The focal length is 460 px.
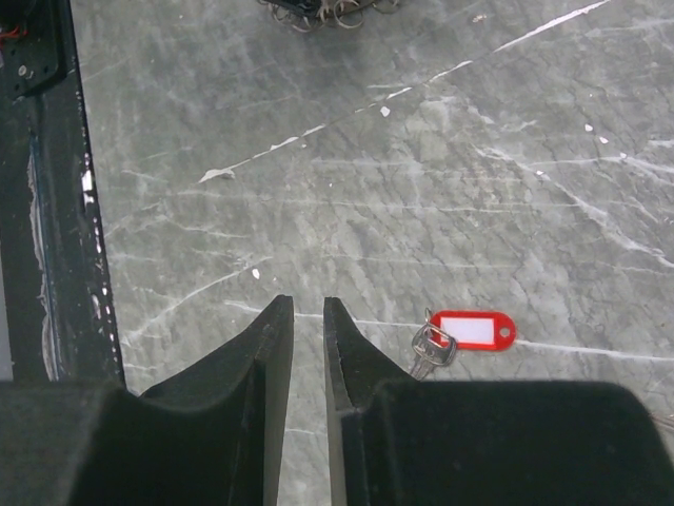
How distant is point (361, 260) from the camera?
0.984ft

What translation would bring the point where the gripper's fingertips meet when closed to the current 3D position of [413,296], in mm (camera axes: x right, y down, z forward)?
(57, 9, 137)

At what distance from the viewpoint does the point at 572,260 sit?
0.848 ft

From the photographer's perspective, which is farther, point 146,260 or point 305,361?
point 146,260

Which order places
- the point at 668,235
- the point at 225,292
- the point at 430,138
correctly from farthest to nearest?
the point at 225,292
the point at 430,138
the point at 668,235

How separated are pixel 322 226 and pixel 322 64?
0.118 metres

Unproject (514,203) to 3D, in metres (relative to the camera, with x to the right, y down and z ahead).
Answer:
(0.104, -0.029, 0.272)

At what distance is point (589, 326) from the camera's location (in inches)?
9.91

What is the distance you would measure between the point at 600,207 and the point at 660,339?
0.075 meters

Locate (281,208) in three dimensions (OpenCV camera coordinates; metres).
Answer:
(-0.040, -0.032, 0.325)

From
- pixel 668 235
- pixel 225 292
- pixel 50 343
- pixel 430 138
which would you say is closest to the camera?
pixel 668 235

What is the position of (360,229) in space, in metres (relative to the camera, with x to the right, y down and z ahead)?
(0.015, -0.016, 0.303)

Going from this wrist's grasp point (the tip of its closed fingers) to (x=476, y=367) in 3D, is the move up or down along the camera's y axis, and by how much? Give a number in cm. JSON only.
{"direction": "down", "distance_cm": 4.9}

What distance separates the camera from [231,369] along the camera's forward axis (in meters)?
0.085

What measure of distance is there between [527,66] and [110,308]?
0.352 meters

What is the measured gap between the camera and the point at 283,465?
0.301m

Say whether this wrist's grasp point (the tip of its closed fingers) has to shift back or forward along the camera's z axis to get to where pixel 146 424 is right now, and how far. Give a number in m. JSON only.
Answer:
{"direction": "back", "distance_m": 0.110}

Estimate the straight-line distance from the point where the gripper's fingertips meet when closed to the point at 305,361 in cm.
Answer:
16.5

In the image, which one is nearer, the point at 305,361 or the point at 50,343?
the point at 305,361

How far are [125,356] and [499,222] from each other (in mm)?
294

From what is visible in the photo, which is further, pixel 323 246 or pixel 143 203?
pixel 143 203

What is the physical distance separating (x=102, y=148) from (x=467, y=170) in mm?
309

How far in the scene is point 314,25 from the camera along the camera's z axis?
1.097ft

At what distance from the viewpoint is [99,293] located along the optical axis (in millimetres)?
372

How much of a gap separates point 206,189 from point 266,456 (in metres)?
0.288

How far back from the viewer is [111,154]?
389 millimetres

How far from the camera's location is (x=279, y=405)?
111 millimetres
